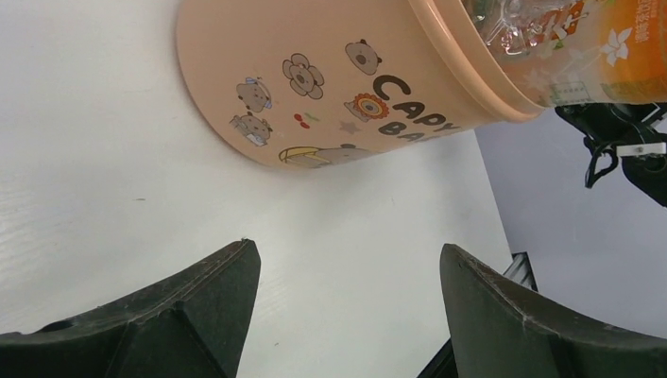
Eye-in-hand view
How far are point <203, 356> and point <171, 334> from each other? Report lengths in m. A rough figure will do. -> 0.02 metres.
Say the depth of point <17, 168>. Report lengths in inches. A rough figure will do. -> 11 inches.
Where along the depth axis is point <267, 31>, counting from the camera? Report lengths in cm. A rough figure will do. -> 26 centimetres.
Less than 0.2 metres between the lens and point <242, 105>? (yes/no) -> No.
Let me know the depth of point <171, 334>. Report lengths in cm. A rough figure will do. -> 8 centimetres.
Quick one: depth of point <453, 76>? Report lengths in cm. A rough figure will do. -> 21 centimetres.
